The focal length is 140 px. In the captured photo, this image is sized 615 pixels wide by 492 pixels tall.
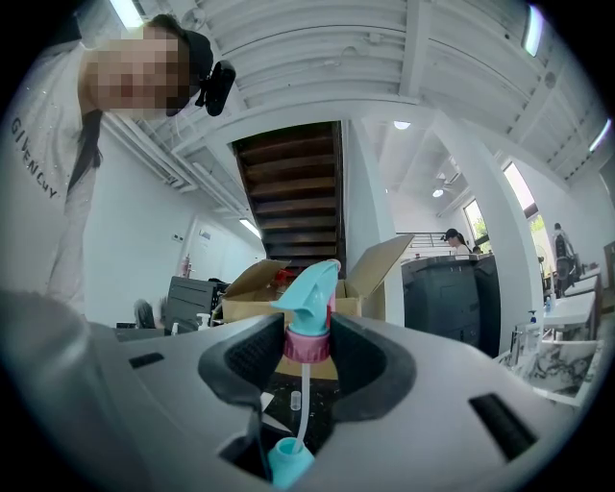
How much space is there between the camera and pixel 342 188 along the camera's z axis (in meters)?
1.75

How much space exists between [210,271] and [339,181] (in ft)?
9.54

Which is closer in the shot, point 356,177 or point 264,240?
point 356,177

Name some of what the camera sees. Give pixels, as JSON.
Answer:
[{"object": "thin dip tube", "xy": [306, 390]}, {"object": "spray bottle", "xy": [286, 463]}]

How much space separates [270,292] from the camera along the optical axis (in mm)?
876

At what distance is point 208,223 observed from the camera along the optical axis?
8.541ft

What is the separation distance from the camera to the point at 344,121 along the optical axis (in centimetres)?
127.2

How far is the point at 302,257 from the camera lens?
97.95 inches

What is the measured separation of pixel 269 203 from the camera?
2.00 metres

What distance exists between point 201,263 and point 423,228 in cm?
726.3

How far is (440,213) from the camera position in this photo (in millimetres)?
4914

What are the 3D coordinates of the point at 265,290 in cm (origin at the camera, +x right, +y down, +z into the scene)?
(-26.1, 29.4, 87.9)

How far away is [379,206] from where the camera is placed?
75.2 centimetres

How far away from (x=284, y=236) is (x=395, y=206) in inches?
209.69

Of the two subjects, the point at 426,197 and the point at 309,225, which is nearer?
the point at 309,225

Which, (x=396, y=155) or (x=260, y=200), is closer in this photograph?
(x=260, y=200)

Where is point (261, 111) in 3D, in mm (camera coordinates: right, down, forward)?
(-418, -1233, 1037)

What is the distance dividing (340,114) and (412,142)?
13.377ft
